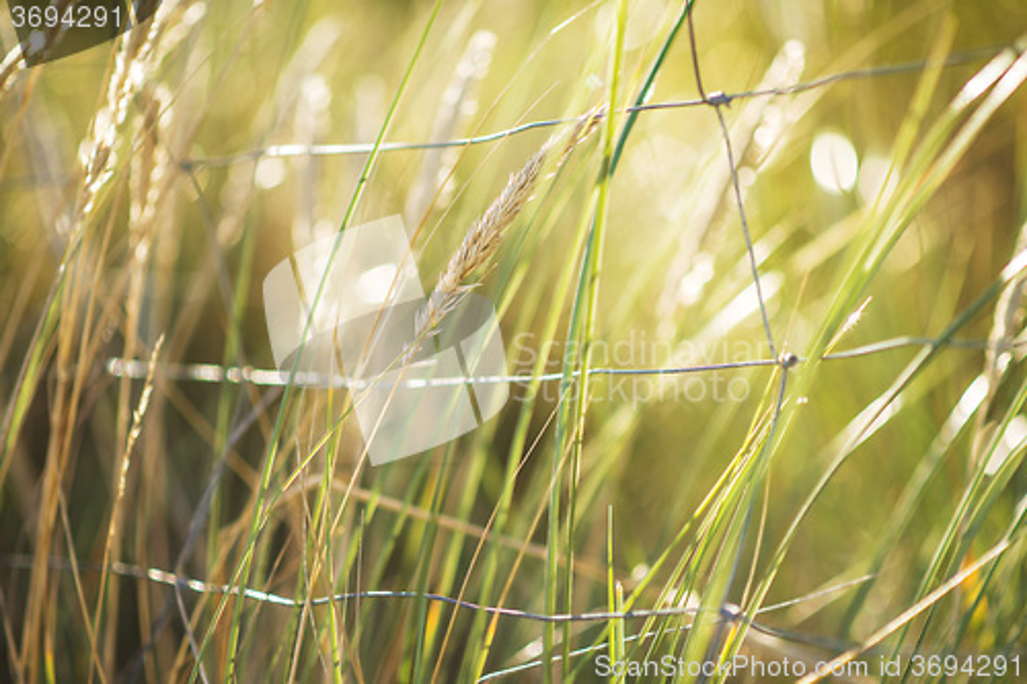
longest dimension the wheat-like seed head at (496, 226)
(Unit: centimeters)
15.5
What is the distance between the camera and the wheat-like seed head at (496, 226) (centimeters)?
63.2
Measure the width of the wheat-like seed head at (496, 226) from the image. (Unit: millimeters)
15
